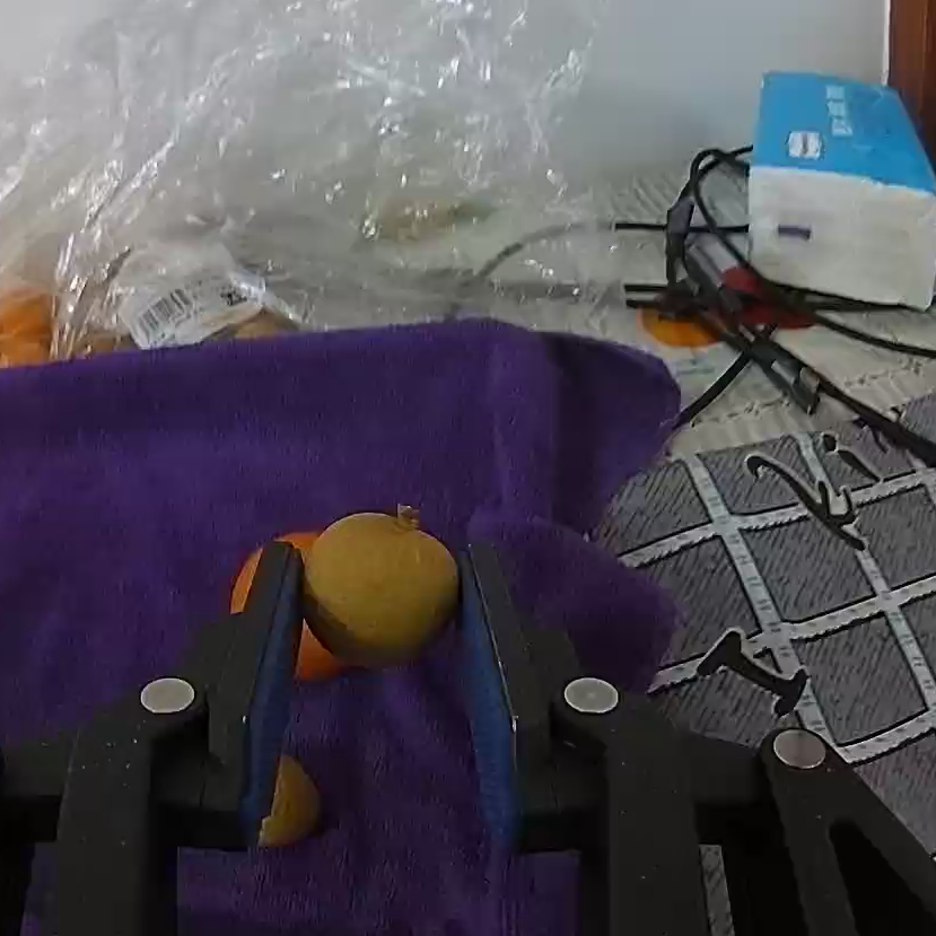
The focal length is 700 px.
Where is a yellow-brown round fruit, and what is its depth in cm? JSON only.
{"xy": [379, 578], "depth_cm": 10.4}
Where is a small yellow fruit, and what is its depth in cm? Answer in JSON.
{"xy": [292, 819], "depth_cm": 13.8}
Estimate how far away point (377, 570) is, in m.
0.105
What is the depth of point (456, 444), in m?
0.223
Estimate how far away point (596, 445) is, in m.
0.214
